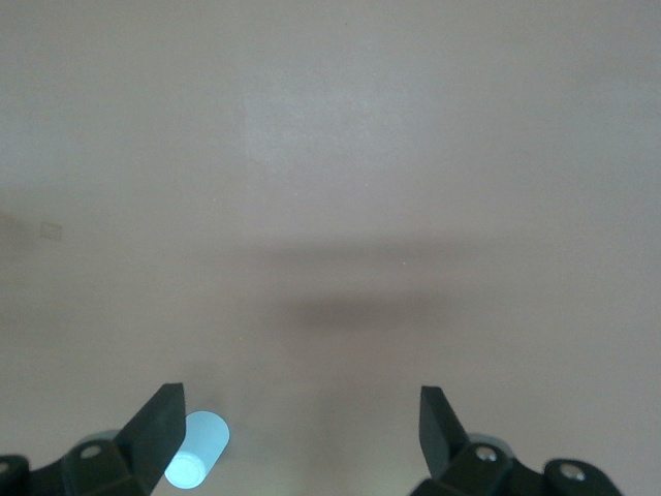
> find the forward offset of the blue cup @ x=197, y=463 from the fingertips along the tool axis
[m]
Roughly 0.311 m
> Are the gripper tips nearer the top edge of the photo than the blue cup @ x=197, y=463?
Yes
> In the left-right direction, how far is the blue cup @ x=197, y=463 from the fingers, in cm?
15.7 cm to the left
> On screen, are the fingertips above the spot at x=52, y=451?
Yes
